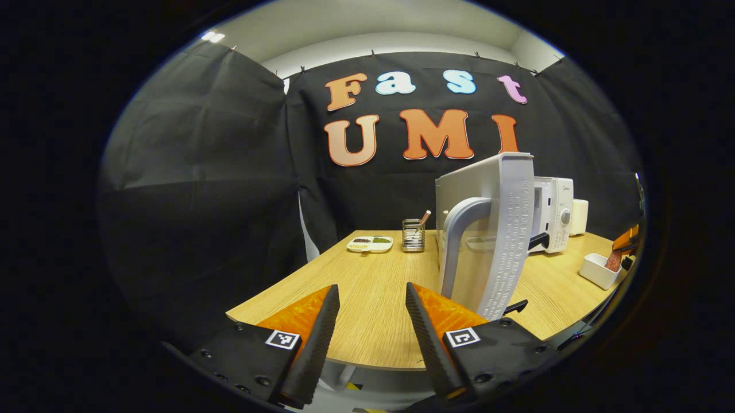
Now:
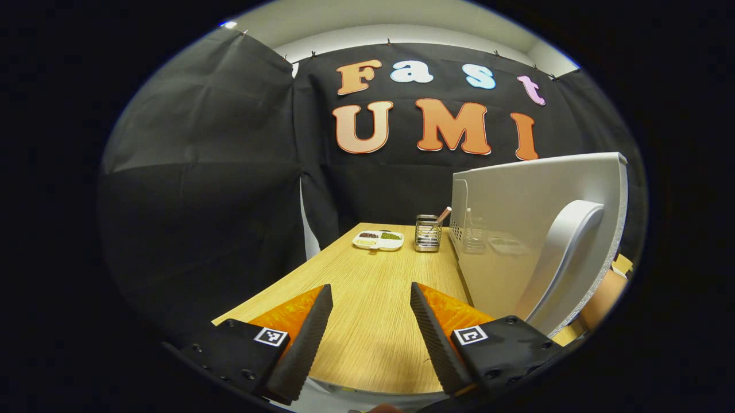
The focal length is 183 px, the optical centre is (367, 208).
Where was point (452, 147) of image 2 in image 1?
[436, 154]
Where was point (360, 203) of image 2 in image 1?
[355, 212]
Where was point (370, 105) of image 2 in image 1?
[357, 120]
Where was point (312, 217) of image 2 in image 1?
[311, 227]
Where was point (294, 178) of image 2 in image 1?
[292, 192]
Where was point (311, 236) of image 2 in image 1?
[311, 244]
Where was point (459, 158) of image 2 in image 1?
[443, 164]
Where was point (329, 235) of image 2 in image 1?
[327, 242]
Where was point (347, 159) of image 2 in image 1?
[340, 171]
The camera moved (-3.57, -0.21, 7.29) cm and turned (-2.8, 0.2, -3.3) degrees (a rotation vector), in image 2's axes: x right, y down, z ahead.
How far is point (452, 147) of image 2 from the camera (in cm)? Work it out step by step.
Match in image 1: (436, 154)
Lens distortion: too large to triangulate
Depth by eye ≈ 77.0 cm
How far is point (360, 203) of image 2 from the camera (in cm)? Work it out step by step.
Match in image 1: (355, 212)
Lens distortion: small
Corrected for the turn = (355, 212) rotated by (2.8, -0.2, 3.3) degrees = (354, 202)
Disparity in x = 354 − 360 = -6 px, too small to triangulate
Depth by eye ≈ 96.2 cm
